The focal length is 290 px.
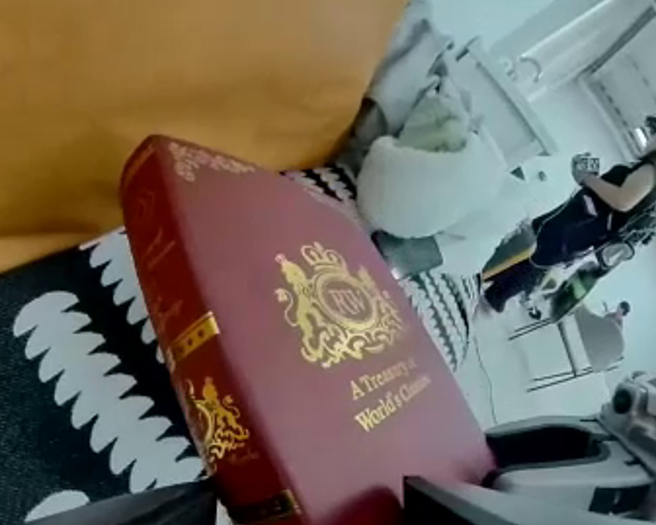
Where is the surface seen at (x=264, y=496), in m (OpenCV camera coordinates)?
(-0.017, 0.063, 0.063)

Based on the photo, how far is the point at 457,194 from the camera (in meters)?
0.40

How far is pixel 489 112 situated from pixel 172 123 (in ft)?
4.01

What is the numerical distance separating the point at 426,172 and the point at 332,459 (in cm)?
35.3

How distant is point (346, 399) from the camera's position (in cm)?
9.6

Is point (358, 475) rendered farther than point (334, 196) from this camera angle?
No

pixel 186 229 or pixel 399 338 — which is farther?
pixel 399 338

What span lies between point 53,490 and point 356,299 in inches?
7.40

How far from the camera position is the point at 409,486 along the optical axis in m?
0.07

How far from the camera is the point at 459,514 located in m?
0.05

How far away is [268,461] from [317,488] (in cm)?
1.7

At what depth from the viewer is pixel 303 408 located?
84mm

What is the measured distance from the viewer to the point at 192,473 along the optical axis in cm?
14.0

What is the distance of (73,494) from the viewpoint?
0.09 metres

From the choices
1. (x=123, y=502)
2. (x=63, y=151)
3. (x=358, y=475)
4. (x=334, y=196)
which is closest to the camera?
(x=123, y=502)

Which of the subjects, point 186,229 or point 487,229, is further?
point 487,229

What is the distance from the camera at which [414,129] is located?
0.41 m

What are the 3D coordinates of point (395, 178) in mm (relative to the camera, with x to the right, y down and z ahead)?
(83, -106, 373)

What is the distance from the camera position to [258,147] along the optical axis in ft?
0.94

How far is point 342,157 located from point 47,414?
18.80 inches

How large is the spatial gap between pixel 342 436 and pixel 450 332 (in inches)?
17.48

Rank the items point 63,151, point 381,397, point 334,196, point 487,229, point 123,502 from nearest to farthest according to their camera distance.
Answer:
point 123,502, point 381,397, point 63,151, point 334,196, point 487,229

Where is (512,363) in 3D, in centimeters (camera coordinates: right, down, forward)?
(140.9, 69.8, 194.8)
